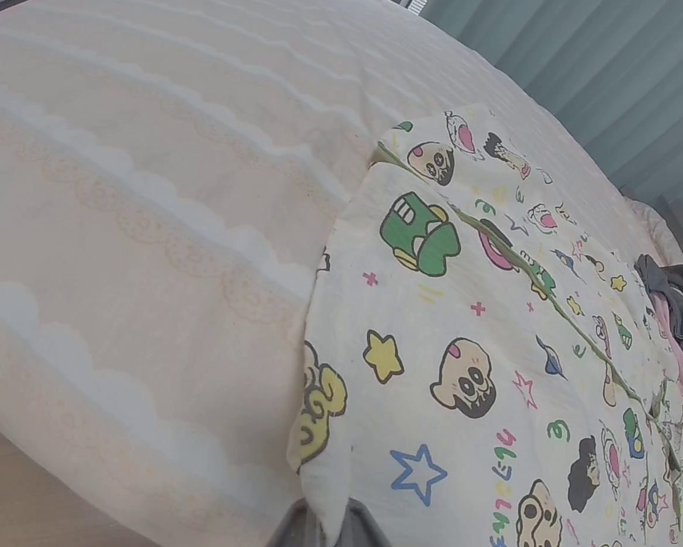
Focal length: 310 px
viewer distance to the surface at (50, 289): 8.7 cm.
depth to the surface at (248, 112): 19.3 cm.
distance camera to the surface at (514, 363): 15.4 cm.
